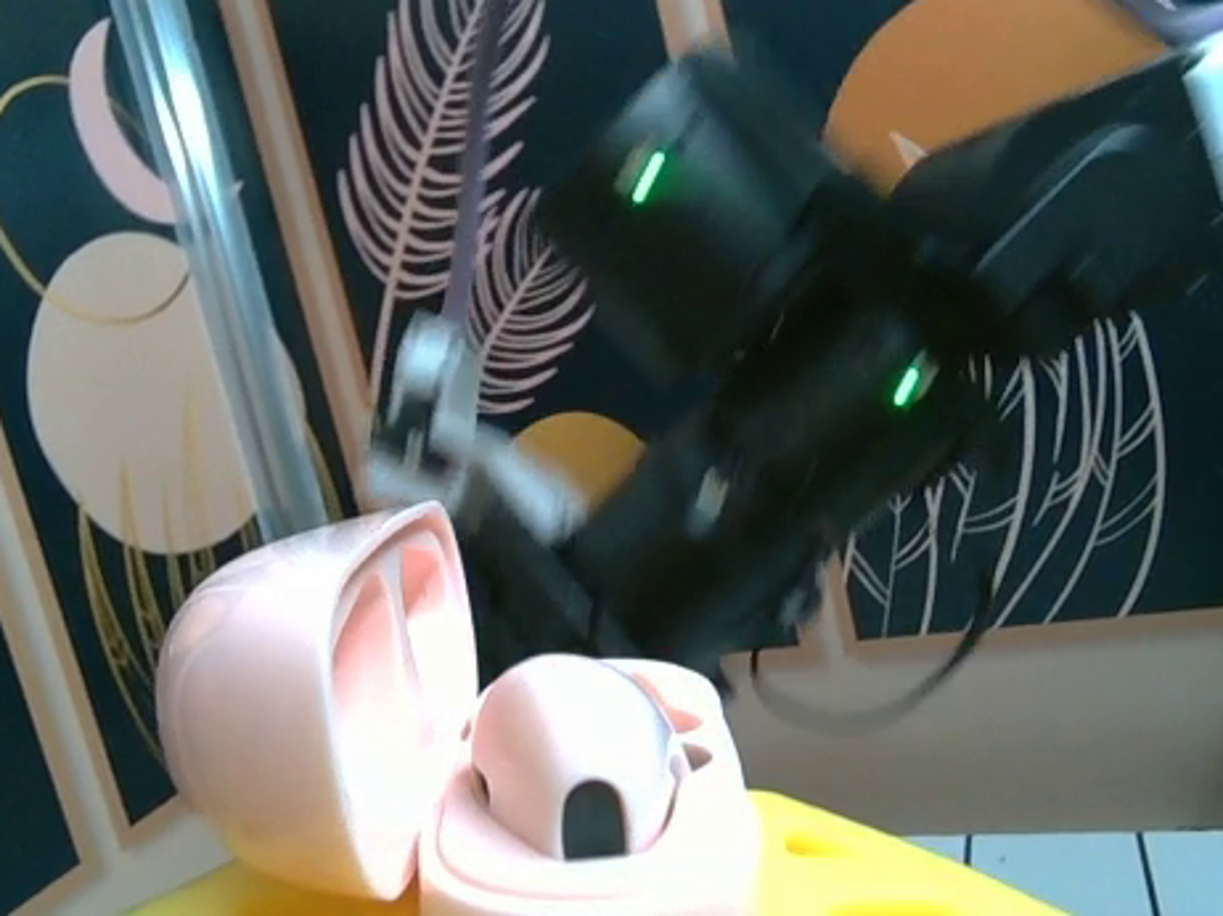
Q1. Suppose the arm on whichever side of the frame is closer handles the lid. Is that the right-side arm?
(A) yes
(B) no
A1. (B) no

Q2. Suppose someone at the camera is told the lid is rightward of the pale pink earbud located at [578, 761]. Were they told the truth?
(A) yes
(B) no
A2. (B) no

